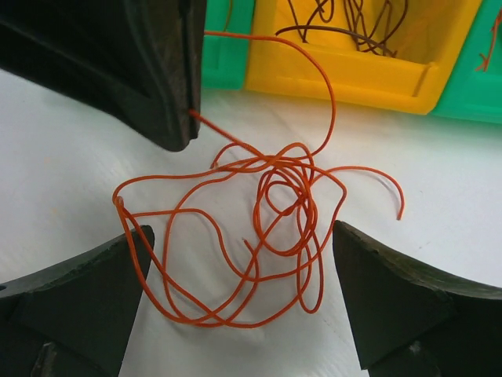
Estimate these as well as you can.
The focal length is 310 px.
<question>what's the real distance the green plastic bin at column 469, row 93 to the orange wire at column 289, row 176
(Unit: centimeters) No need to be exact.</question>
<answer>Roughly 12 cm</answer>
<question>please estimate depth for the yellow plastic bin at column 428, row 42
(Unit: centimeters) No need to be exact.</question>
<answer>Roughly 19 cm</answer>
